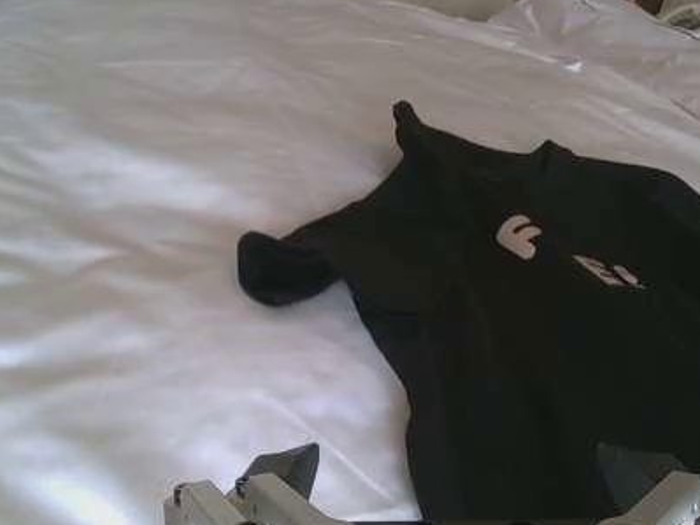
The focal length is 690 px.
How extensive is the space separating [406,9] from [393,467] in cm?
142.0

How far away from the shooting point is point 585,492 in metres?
0.308

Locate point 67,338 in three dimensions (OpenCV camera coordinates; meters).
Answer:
(-0.144, 0.039, 0.368)

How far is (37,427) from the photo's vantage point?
312 millimetres

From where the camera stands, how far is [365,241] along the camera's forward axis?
1.497 feet

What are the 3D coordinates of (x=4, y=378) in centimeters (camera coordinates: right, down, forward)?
(-16.0, 5.5, 33.6)

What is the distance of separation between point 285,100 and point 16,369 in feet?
1.584

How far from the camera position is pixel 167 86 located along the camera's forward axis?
0.755 metres

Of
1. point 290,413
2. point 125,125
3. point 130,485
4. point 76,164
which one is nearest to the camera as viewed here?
point 130,485

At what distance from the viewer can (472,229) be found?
541 mm

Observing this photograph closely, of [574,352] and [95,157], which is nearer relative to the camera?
[574,352]

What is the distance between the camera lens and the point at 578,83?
1139 mm

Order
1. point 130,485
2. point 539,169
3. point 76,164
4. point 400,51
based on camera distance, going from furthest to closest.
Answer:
point 400,51
point 539,169
point 76,164
point 130,485

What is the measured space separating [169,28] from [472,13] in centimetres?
307.1

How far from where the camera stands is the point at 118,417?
1.062ft

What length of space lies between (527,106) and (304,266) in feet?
2.165

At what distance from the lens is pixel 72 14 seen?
3.175 ft

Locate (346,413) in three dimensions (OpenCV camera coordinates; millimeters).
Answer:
(-1, 76, 343)

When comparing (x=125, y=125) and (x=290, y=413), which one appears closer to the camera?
(x=290, y=413)

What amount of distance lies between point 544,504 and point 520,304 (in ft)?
0.559

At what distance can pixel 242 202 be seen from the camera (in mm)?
531

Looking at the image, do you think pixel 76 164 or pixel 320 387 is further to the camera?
pixel 76 164

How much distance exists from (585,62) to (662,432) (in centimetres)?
116.4
